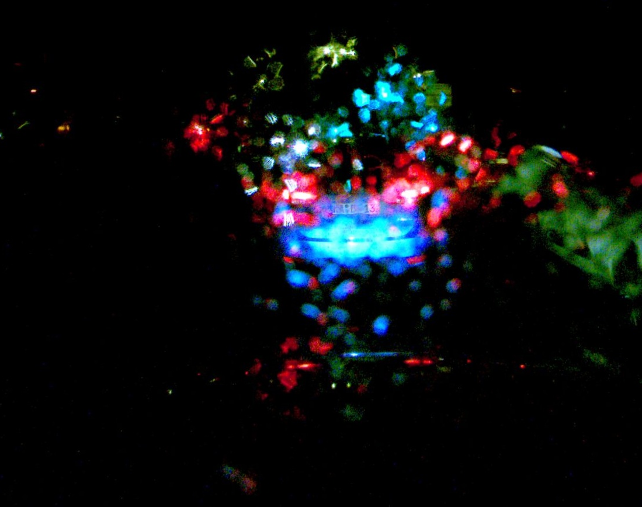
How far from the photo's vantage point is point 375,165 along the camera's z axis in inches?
209

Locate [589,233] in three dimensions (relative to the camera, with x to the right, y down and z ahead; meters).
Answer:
(2.46, -0.15, 5.03)

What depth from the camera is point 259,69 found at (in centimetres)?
1355

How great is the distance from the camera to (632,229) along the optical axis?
3722 mm

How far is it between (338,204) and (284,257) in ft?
2.27

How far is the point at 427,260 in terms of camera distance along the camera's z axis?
17.7 ft

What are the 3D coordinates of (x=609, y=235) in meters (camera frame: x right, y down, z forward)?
(2.44, -0.12, 4.63)

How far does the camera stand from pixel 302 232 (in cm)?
551

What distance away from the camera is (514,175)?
1462 cm

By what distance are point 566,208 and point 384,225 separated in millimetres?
1946

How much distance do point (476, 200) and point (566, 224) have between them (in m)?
9.30

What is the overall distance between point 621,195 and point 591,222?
33.4 inches

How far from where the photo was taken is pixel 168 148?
30.7m

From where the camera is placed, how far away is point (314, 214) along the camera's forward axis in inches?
215

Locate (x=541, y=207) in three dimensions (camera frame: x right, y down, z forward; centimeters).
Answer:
(267, -52, 667)

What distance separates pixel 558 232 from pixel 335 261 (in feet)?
8.34

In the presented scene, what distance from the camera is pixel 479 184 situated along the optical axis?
1484 cm

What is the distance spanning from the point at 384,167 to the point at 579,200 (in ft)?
6.33
